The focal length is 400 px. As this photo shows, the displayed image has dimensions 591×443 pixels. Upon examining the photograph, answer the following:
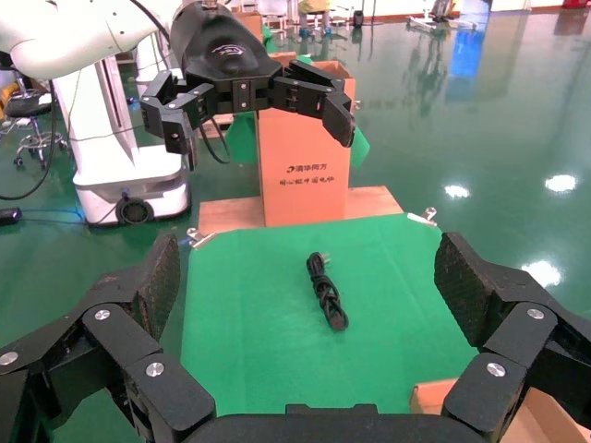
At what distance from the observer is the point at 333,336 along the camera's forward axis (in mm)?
705

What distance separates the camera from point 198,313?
0.759 m

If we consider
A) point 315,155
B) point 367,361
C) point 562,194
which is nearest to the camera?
point 367,361

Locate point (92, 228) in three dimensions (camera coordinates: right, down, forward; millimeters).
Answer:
(-1069, 37, 2085)

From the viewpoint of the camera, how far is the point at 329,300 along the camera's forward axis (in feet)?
2.512

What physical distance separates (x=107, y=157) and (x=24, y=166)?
49.52 inches

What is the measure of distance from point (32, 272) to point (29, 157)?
145.5 cm

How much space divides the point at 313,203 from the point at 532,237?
38.85 inches

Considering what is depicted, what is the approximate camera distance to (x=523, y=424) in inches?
22.31

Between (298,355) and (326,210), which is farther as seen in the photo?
(326,210)

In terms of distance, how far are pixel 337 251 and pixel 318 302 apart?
16.2 cm

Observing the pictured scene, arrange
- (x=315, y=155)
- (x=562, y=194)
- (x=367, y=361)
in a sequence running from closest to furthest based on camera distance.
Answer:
(x=367, y=361) → (x=315, y=155) → (x=562, y=194)

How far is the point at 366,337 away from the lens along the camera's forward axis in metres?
0.703

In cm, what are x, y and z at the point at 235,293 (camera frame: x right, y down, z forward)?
(-12.0, 14.3, 80.2)

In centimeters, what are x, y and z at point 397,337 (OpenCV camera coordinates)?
(17.7, 20.2, 70.1)

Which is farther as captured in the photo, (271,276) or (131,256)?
(131,256)

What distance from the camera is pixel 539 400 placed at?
57.4cm

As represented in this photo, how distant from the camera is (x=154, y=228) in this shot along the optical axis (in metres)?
2.080

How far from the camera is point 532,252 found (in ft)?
5.643

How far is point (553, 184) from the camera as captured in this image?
85.48 inches

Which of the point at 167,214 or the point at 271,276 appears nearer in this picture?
the point at 271,276

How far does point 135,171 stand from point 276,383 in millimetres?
1636

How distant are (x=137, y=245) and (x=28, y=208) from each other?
2.796 ft
